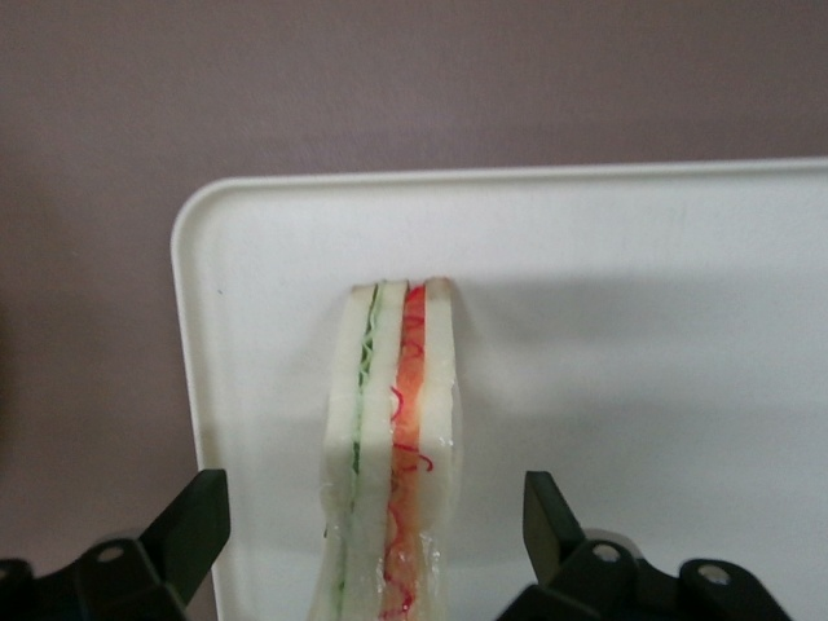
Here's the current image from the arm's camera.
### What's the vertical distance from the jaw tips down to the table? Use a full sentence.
The fingertips are 87 millimeters off the table.

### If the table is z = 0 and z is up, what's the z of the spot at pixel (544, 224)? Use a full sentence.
Measured up from the table, the spot at pixel (544, 224) is at 0 millimeters.

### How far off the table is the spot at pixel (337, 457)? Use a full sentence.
The spot at pixel (337, 457) is 80 millimeters above the table.

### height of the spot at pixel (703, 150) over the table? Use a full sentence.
Measured up from the table, the spot at pixel (703, 150) is at 0 millimeters.

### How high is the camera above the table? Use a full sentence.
The lens's height over the table is 236 millimeters.

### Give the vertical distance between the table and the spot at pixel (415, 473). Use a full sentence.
Relative to the table, the height of the spot at pixel (415, 473) is 79 millimeters.

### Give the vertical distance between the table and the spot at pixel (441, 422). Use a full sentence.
Measured up from the table, the spot at pixel (441, 422) is at 71 millimeters.

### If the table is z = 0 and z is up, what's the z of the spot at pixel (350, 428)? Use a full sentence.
Relative to the table, the height of the spot at pixel (350, 428) is 75 millimeters.

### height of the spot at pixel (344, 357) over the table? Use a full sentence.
The spot at pixel (344, 357) is 46 millimeters above the table.

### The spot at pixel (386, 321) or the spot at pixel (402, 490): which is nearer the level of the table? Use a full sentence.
The one that's lower is the spot at pixel (386, 321).

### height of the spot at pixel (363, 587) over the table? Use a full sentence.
The spot at pixel (363, 587) is 88 millimeters above the table.

